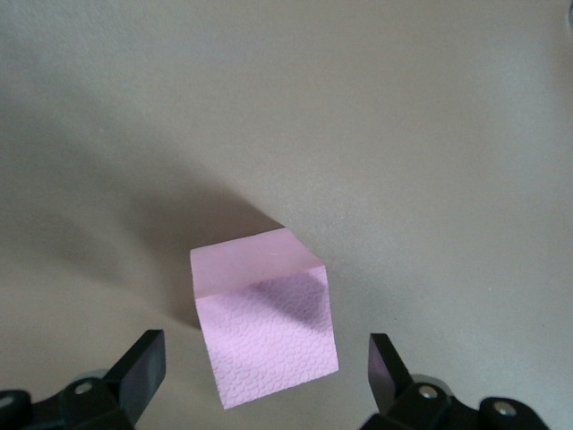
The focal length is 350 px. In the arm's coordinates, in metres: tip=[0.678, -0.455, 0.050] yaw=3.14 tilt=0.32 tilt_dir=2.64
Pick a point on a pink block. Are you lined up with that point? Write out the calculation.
Pink block: pixel (264, 313)
Spot straight below the gripper: (267, 350)
Error right in the image ≈ -0.001 m
Error up in the image ≈ 0.021 m
Image right, in the arm's axes = (cos(yaw), sin(yaw)) = (cos(3.14), sin(3.14)) = (-1.000, 0.002)
Image up, in the arm's axes = (-sin(yaw), cos(yaw)) = (-0.002, -1.000)
Move = error right · image right + error up · image up = -0.001 · (-1.000, 0.002) + 0.021 · (-0.002, -1.000) = (0.001, -0.021) m
Goal = tip + move = (0.678, -0.455) + (0.001, -0.021) = (0.679, -0.476) m
Distance to move = √(0.001² + (-0.021)²) = 0.021 m
Lined up (within 0.02 m)? 0.021 ≥ 0.02, so no
